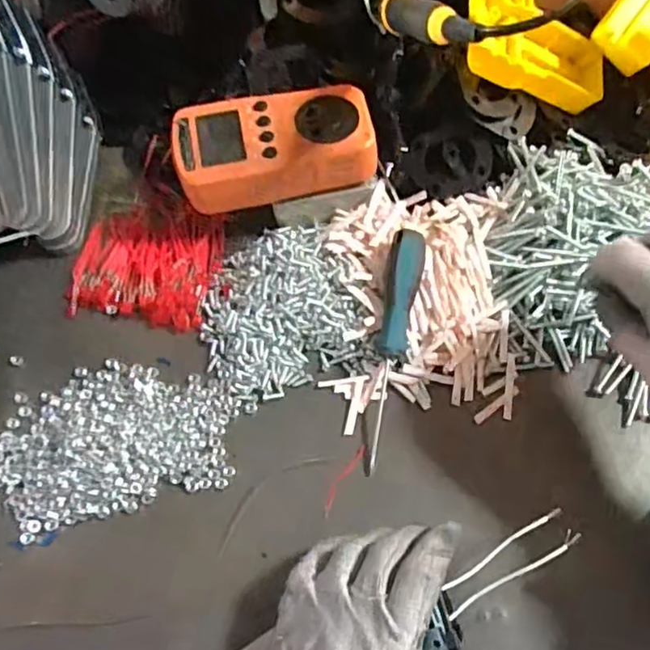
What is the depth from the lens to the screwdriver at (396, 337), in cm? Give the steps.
Edge pixels: (415, 230), (365, 475)
True span parallel to the image plane ~ 16.1 cm
Span in the image = sqrt((415 - 365)**2 + (475 - 230)**2) = 250 px
Focal length ~ 620 px
Distance from the camera = focal length * true span / span in the image = 620 * 16.1 / 250 = 39.9 cm
